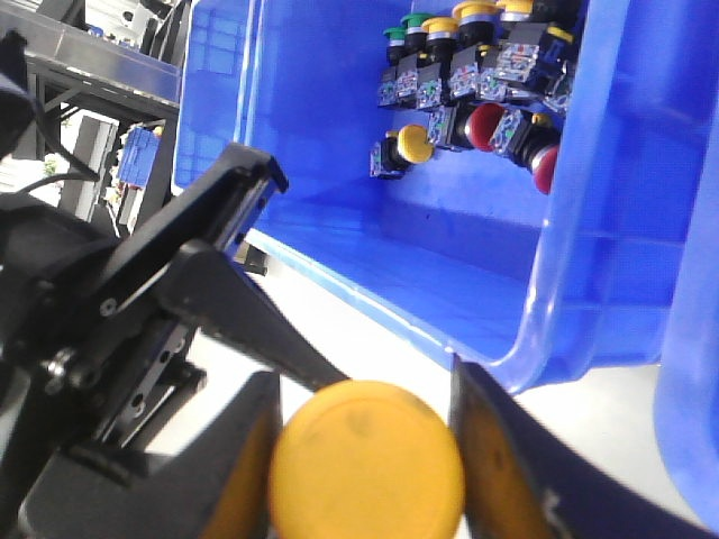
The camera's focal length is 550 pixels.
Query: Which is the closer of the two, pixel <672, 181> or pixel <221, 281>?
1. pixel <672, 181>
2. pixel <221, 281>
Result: 2
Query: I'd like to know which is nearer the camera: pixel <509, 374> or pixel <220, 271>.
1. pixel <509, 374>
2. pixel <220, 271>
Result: 2
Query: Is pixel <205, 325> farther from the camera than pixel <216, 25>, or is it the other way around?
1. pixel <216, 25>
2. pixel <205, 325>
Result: 1
